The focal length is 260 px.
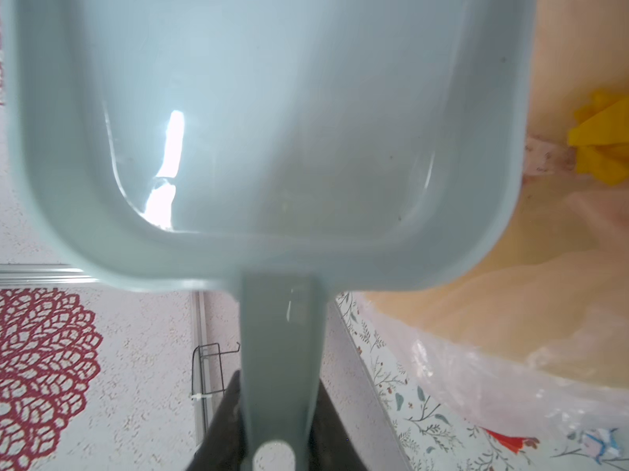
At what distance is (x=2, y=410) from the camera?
35.4 cm

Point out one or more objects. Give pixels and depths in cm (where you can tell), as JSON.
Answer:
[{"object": "yellow scrap", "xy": [614, 135]}, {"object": "pale blue dustpan", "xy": [267, 142], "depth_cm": 7.7}]

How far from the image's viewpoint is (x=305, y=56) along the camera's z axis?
2.87 inches

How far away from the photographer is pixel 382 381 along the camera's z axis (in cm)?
59.8

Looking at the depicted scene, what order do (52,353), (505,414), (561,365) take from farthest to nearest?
(52,353) → (505,414) → (561,365)

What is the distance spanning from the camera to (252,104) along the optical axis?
7.3cm

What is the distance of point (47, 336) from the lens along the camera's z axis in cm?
44.1

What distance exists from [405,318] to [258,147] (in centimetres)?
18.8

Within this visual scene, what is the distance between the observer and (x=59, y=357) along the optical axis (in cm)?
43.1

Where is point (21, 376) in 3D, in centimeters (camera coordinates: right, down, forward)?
(-51.1, 23.3, 38.9)

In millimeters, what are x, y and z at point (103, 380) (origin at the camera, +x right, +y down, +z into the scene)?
(-393, 256, 440)

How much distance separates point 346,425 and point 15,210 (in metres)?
0.776

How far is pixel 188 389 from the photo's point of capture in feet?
1.629

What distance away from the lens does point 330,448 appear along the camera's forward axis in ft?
0.217

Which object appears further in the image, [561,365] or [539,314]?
[539,314]

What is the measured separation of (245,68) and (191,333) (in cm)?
61.7

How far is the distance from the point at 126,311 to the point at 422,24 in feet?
2.228

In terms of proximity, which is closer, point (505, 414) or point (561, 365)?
point (561, 365)
